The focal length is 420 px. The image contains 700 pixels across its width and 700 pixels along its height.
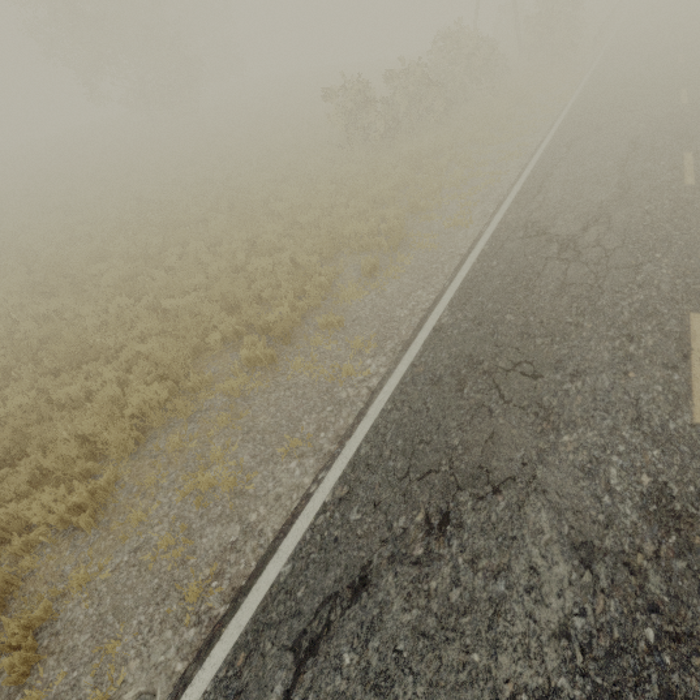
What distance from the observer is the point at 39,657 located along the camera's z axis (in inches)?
172

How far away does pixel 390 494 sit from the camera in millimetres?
5001

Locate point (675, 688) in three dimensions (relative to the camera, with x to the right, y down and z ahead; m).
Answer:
(2.42, 2.52, 3.41)

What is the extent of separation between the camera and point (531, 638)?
3.77 m

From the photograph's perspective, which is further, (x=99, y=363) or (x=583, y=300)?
(x=99, y=363)

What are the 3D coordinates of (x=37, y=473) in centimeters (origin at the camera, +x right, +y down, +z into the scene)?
(-481, 188, 629)

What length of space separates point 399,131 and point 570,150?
26.0ft

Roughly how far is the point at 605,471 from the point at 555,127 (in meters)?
14.5

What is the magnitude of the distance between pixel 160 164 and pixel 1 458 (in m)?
18.6

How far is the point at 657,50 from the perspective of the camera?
21.8m

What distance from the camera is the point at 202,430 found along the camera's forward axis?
256 inches

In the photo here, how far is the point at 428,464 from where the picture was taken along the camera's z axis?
5.22 metres

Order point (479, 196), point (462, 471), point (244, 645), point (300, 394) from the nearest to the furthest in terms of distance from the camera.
point (244, 645) → point (462, 471) → point (300, 394) → point (479, 196)

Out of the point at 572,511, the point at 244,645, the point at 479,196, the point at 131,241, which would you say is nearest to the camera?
the point at 244,645

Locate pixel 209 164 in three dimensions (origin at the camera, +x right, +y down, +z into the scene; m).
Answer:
(-7.01, -9.21, 19.83)

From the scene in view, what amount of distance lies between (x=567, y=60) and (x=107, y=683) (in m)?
33.1

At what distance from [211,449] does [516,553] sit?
13.7 feet

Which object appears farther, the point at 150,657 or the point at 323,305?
the point at 323,305

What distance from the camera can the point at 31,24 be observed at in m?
24.8

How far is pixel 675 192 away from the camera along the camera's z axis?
30.8 ft
